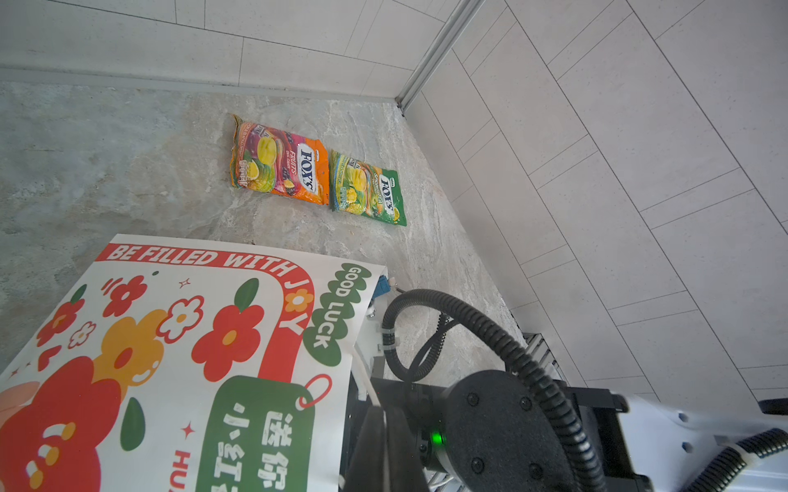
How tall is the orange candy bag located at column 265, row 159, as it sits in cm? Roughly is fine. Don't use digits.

four centimetres

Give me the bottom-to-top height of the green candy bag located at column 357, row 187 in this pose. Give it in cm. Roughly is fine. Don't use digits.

three centimetres

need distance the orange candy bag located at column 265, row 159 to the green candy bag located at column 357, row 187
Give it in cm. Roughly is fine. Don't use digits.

eighteen centimetres

